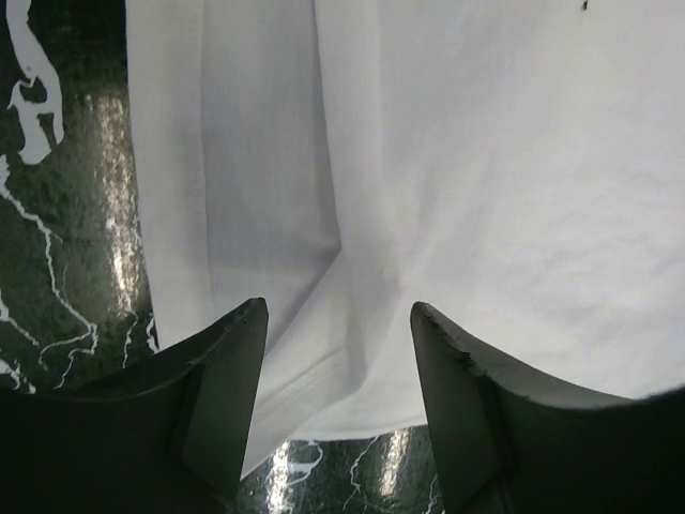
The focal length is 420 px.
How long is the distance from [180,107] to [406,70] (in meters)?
0.077

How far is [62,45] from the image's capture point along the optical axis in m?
0.118

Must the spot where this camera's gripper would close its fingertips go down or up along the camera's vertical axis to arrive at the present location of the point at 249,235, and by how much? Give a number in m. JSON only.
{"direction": "up", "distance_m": 0.029}

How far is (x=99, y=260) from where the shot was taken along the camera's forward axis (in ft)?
0.472

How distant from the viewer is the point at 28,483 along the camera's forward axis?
1.74 inches

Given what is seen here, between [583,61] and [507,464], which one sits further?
[583,61]

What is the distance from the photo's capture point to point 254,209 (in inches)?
5.95

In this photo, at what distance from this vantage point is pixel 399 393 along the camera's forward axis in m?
0.205

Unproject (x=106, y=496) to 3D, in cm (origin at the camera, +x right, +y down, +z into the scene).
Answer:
(-3.3, 3.3, 5.8)

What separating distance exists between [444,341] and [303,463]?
138mm

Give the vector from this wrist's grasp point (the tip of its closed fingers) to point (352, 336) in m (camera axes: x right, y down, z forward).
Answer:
(0.006, 0.014, 0.035)

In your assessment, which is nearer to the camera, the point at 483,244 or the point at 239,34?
the point at 239,34

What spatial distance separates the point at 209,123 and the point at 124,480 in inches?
4.27

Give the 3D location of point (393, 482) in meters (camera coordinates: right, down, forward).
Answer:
(0.028, 0.124, 0.233)

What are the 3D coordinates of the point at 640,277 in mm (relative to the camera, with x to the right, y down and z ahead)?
(156, 9, 217)

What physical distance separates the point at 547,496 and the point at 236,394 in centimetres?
7.7

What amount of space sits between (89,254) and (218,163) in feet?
0.179

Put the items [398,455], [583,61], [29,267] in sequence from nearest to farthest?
1. [29,267]
2. [583,61]
3. [398,455]

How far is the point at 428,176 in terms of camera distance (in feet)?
0.537

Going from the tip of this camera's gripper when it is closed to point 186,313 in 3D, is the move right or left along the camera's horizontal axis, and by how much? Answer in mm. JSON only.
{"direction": "left", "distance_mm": 59}

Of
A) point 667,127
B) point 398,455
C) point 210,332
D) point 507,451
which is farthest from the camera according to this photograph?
point 398,455

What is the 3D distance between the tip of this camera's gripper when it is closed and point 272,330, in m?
0.038

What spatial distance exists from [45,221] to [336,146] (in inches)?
3.94

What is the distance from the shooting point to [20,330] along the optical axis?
14.6cm

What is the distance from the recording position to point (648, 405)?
1.57 inches

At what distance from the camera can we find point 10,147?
0.124 m

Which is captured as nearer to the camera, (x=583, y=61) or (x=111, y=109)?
(x=111, y=109)
